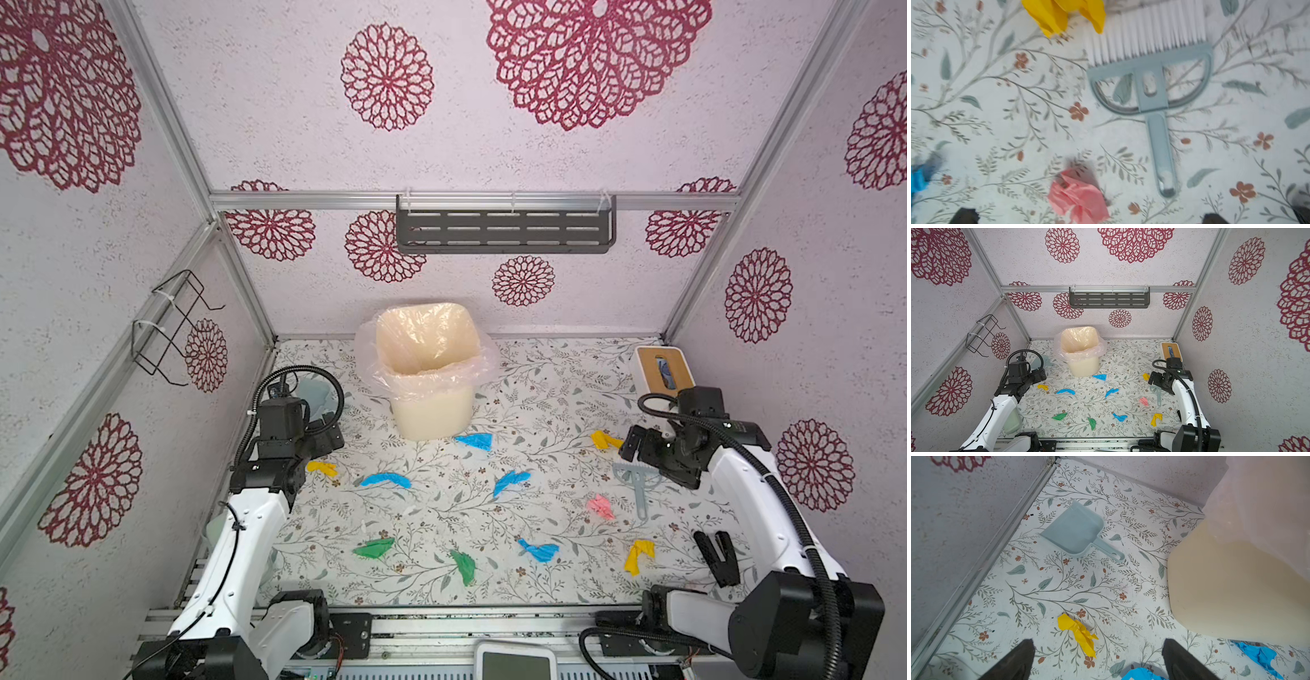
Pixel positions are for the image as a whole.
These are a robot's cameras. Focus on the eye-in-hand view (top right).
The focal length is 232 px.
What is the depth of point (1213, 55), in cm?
19.7
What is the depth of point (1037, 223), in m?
0.253
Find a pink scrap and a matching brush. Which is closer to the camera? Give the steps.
Pink scrap: at (1077, 198), depth ≈ 22.6 cm
Matching brush: at (1153, 62), depth ≈ 20.4 cm
Compare the depths: 20.4 < 22.6
Answer: matching brush
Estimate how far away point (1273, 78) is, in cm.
19.0
